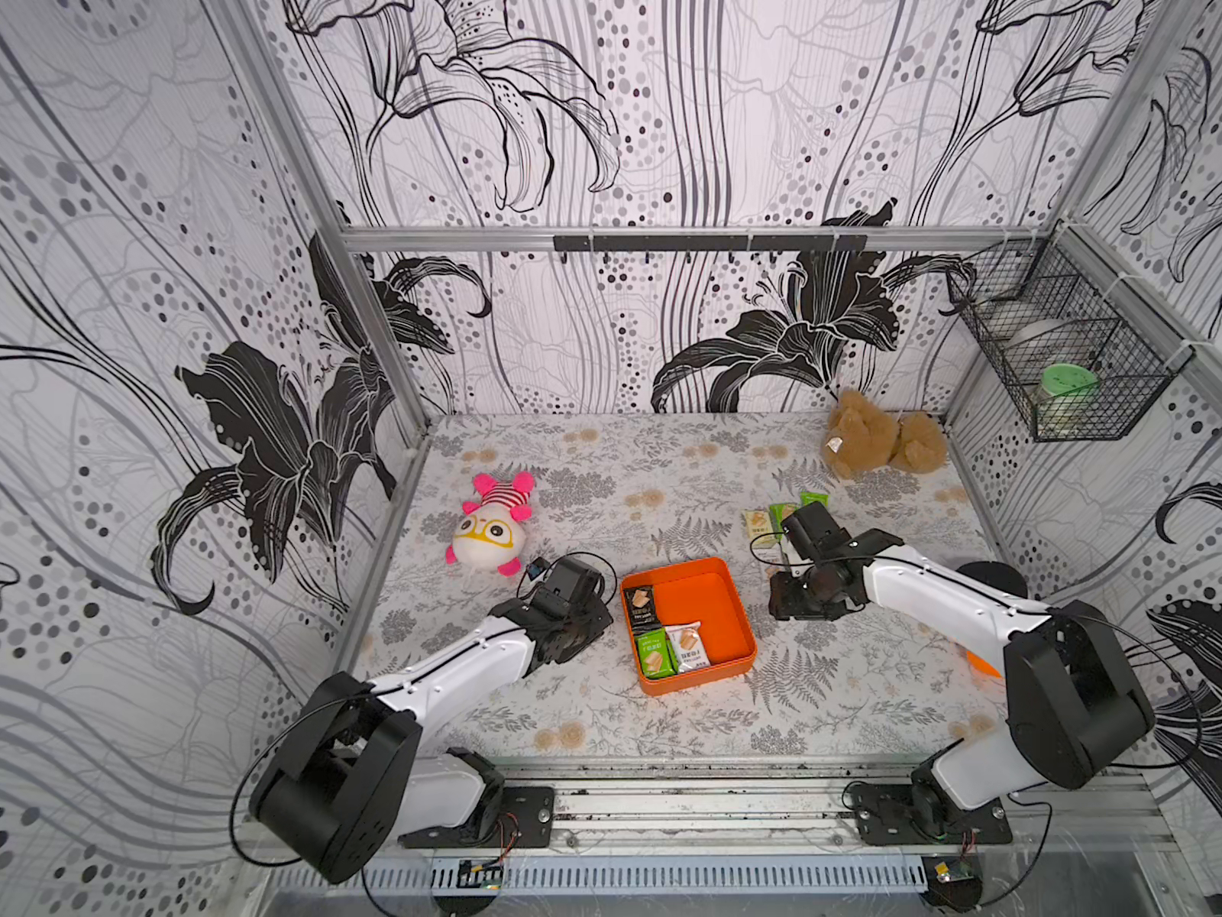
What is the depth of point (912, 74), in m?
0.782
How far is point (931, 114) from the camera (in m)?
0.816
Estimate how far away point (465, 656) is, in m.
0.543
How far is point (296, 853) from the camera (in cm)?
42.6
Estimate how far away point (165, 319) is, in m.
0.624
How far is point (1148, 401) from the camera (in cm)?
73.7
